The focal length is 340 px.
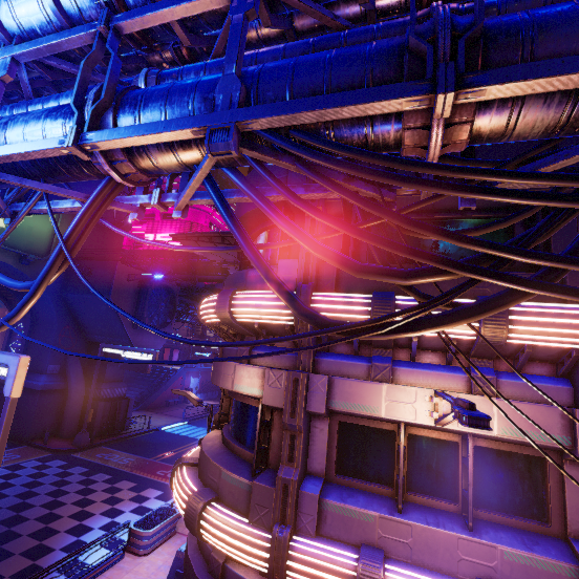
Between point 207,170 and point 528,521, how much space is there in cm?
815

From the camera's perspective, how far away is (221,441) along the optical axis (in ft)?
30.5

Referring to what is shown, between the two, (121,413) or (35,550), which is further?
(121,413)

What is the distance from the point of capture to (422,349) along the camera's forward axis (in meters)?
7.19

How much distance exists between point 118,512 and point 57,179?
16.3 meters

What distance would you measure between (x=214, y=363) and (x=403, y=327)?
6.60 m

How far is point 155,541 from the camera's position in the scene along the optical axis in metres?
13.2

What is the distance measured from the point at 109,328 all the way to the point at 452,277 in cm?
2751

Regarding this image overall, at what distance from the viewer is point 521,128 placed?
12.9 ft

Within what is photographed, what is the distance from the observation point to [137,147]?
17.1ft

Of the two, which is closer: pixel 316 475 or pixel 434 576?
pixel 434 576

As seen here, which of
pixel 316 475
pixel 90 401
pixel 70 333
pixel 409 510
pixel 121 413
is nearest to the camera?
pixel 409 510

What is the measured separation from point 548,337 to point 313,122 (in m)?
5.26

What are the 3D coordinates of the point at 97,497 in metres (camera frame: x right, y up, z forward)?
(-9.88, -10.64, 16.95)

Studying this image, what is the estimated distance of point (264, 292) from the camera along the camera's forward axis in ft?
24.9

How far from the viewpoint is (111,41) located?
5190 mm

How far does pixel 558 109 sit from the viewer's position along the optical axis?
12.1 ft

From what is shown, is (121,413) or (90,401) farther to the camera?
(121,413)

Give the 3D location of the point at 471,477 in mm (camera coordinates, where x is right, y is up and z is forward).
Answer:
(3243, -3369, 6265)

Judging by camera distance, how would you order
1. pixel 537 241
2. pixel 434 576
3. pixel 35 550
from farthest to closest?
pixel 35 550
pixel 434 576
pixel 537 241

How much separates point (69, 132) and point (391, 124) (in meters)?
4.59

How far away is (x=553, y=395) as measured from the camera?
630 cm

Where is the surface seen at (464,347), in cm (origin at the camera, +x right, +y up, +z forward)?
(337, -112, 672)
